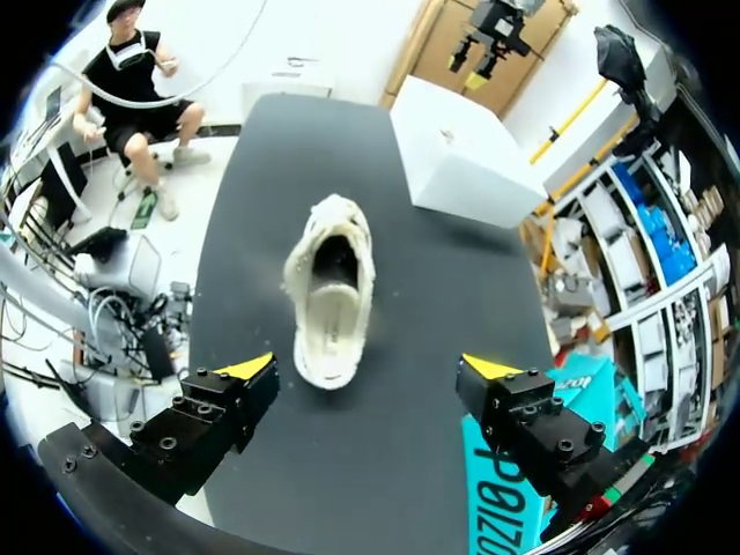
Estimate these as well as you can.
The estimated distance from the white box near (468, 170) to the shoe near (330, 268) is 292 mm.
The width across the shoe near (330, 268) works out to 91 mm.
